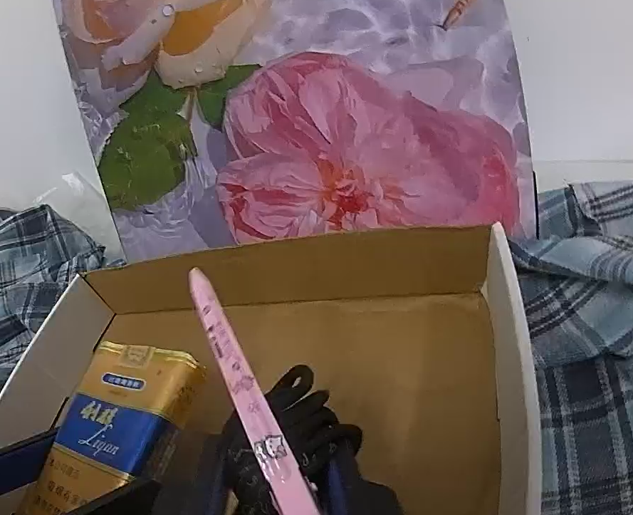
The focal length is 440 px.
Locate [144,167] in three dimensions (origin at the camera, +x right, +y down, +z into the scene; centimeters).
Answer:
(-11.9, -6.7, 28.9)

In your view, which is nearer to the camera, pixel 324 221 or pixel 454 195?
pixel 454 195

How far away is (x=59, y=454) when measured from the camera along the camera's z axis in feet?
0.470

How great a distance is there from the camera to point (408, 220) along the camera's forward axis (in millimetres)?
233

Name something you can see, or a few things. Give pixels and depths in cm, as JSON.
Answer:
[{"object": "box", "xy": [511, 402], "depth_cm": 12.7}, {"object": "pink pen", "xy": [251, 423], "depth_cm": 10.2}]

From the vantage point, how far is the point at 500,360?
0.505ft

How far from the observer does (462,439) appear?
14.3 centimetres

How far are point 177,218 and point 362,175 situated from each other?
13.6 centimetres

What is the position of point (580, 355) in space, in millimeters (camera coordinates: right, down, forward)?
(112, 35, 156)

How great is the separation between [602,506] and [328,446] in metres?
0.102

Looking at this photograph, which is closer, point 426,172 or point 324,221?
point 426,172

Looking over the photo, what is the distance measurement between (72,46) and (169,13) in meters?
0.099

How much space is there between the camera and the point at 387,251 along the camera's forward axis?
7.55 inches

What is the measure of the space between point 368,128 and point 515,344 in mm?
138

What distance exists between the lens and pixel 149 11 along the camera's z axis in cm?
24.0

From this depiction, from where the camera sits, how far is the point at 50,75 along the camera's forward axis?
13.75 inches

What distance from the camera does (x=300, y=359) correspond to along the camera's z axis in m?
0.194
